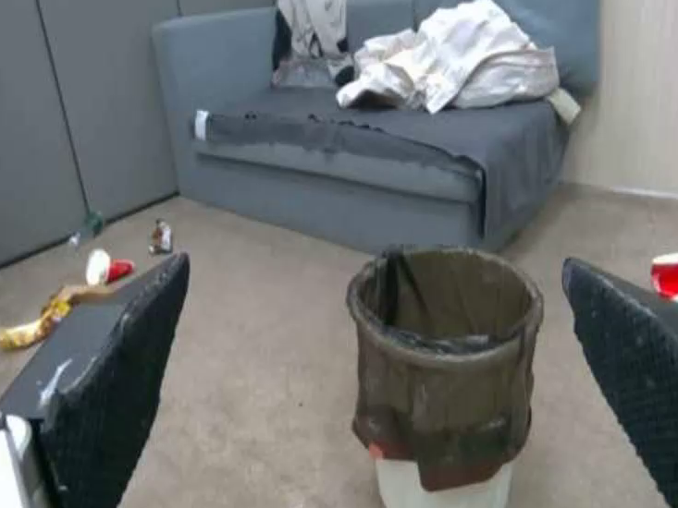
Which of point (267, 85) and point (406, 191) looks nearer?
point (406, 191)

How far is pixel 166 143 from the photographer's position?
2.038 metres

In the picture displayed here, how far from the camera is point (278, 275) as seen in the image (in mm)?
1360

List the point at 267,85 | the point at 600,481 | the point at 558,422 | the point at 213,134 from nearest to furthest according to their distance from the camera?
the point at 600,481, the point at 558,422, the point at 213,134, the point at 267,85

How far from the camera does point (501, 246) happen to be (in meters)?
1.353

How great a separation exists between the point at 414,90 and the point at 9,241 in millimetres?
1490

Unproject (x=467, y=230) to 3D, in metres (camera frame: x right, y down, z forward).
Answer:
(0.320, -0.041, 1.150)

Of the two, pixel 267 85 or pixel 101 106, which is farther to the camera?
pixel 267 85

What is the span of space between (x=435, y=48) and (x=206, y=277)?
0.867 meters

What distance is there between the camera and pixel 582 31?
1.475 m

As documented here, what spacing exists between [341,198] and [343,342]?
45.7 centimetres

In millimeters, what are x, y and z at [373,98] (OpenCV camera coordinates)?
(109, -360, 1448)

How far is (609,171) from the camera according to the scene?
1.629 m

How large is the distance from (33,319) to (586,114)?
6.039 ft

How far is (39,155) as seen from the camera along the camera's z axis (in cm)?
167.4

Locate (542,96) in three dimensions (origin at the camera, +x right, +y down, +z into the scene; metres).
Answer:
(0.609, -0.351, 1.398)

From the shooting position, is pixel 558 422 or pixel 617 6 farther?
pixel 617 6

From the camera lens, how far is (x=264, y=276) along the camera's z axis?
135.8cm

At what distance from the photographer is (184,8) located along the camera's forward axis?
2.004m

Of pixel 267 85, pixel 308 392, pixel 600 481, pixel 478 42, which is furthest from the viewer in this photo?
pixel 267 85

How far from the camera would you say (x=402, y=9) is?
1775 mm

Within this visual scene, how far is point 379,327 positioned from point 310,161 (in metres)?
0.931

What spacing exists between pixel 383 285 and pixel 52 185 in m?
1.559
